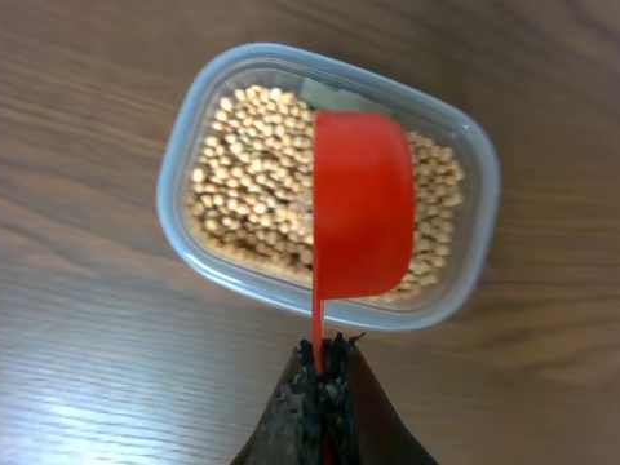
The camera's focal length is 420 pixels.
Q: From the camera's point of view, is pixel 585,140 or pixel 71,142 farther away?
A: Of pixel 71,142 and pixel 585,140, the camera is farther from pixel 585,140.
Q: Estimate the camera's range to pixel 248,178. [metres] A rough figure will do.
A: The camera sees pixel 248,178 at a depth of 0.21 metres.
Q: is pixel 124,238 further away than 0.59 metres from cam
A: No
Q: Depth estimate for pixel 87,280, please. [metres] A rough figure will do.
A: The z-distance from the camera to pixel 87,280 is 0.25 metres.
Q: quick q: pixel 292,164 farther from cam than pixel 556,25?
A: No
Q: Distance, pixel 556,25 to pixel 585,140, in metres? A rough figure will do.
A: Taking depth into account, pixel 556,25 and pixel 585,140 are 0.09 metres apart.
